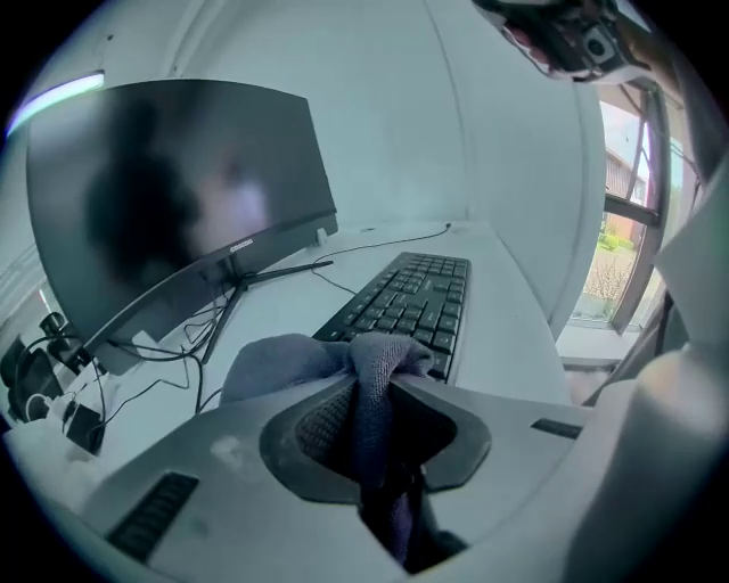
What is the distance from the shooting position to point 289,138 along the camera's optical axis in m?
0.314

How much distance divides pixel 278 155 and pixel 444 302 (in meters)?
0.441

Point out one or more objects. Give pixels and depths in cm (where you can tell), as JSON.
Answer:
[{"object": "keyboard", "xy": [412, 300], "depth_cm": 20.1}, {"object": "cloth", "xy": [279, 368]}, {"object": "monitor stand", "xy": [239, 286], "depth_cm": 32.8}, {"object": "bench", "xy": [515, 334], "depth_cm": 15.1}]

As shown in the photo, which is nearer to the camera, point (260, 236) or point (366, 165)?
point (260, 236)

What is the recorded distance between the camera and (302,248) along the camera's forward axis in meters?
0.544

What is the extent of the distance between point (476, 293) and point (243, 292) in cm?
45.3

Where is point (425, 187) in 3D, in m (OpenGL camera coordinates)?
(0.248, 0.438, -0.653)

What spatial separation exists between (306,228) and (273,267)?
179 millimetres

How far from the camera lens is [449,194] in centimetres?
62.4

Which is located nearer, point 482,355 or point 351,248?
point 482,355

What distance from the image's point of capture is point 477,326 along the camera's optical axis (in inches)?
6.84

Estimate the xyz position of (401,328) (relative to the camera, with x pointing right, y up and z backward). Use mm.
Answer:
(33, -38, -164)

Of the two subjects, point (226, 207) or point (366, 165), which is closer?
point (226, 207)

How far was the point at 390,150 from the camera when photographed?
0.633 metres

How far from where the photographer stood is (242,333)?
22.9 cm

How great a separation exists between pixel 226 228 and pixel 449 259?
0.398 metres

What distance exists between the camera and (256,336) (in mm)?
219

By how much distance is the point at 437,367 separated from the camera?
12.3 cm
